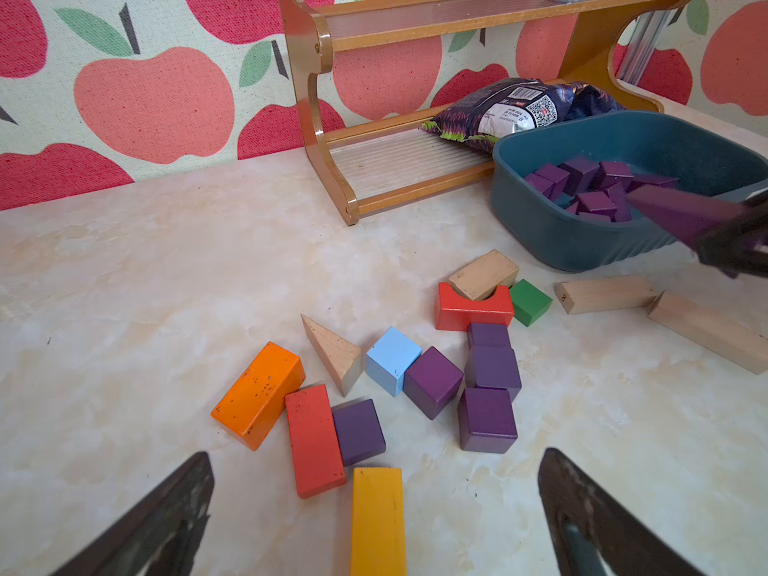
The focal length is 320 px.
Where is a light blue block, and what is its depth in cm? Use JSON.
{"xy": [394, 351], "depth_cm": 23.4}
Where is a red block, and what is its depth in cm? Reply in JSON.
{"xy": [459, 313], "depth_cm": 25.9}
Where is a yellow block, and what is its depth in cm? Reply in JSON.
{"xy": [378, 521], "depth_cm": 18.0}
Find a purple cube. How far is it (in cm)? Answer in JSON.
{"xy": [487, 426], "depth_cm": 19.8}
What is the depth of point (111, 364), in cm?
26.6
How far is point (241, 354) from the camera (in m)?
0.268
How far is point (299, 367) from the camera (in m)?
0.236
